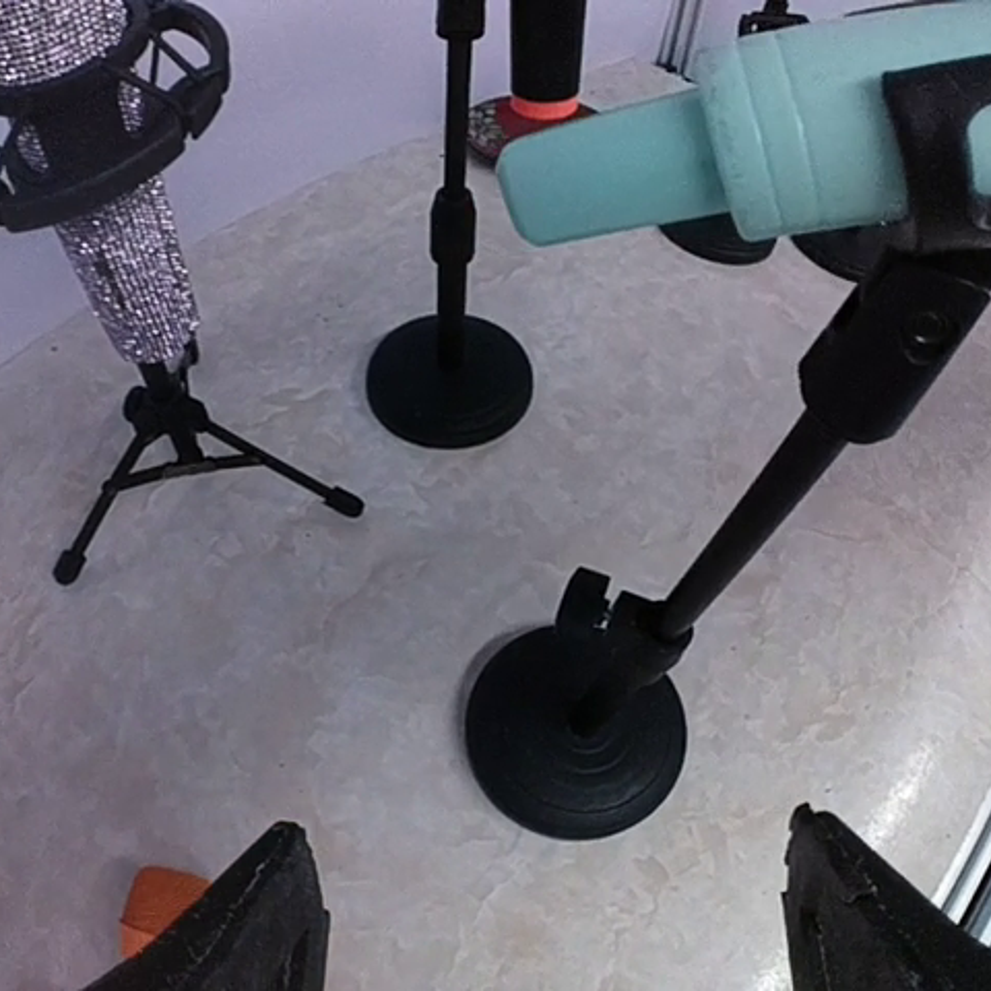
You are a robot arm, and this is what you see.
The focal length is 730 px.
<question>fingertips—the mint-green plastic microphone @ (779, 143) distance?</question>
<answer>4 inches</answer>
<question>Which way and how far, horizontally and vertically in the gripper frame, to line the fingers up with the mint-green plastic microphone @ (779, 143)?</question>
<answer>right by 1 inch, up by 4 inches</answer>
